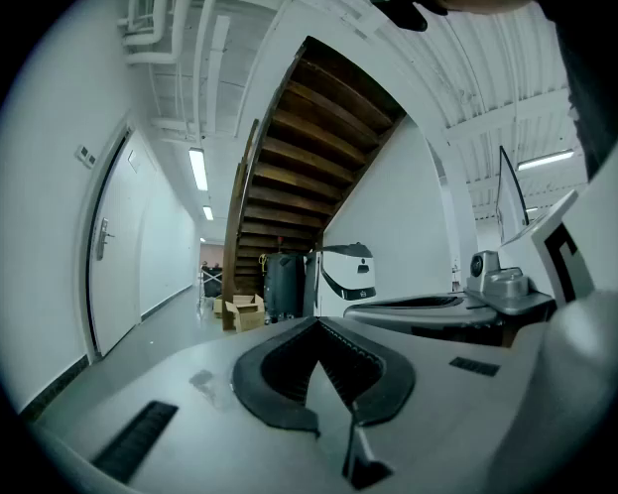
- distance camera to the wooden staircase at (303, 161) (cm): 137.5
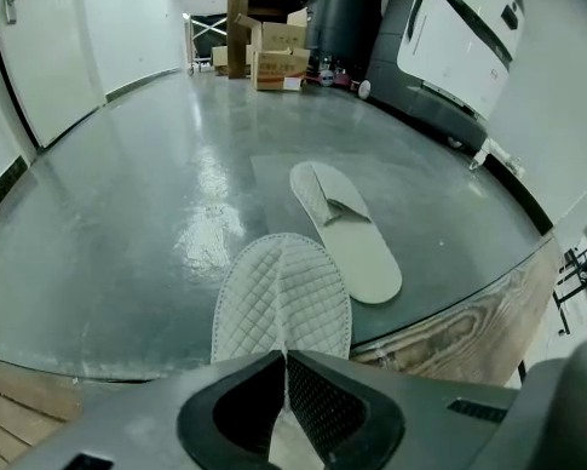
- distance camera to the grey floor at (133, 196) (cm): 26.2
